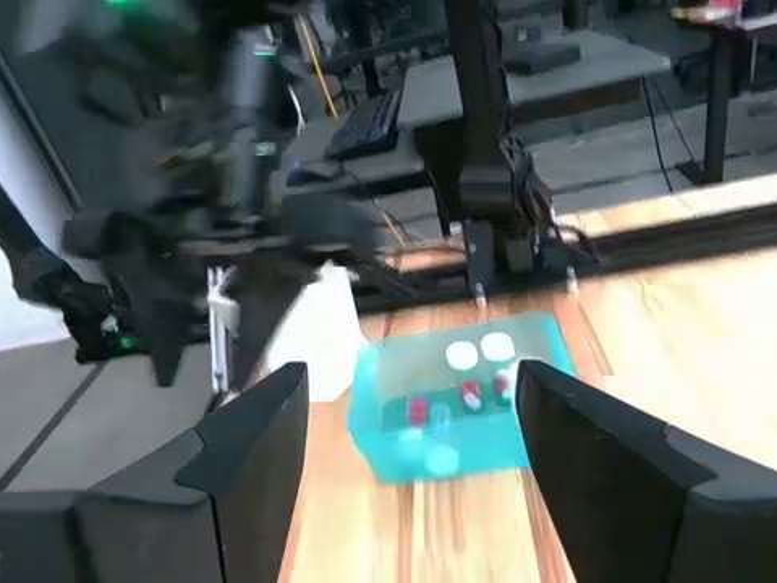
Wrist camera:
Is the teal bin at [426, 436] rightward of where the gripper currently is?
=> yes
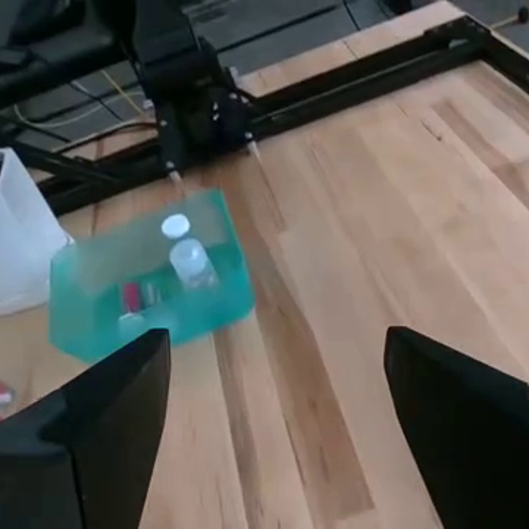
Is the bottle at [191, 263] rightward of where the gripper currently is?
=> no
